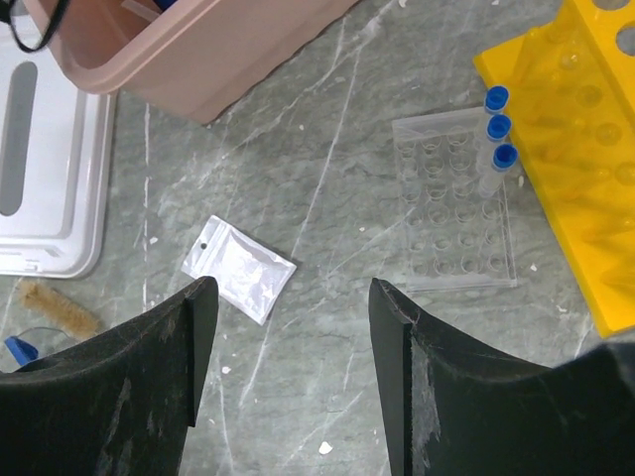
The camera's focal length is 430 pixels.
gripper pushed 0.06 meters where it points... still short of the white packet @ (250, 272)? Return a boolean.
True
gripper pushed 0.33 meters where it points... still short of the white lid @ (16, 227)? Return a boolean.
False
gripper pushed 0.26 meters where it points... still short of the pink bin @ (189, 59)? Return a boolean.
False
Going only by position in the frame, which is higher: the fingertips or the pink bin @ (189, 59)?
The pink bin @ (189, 59)
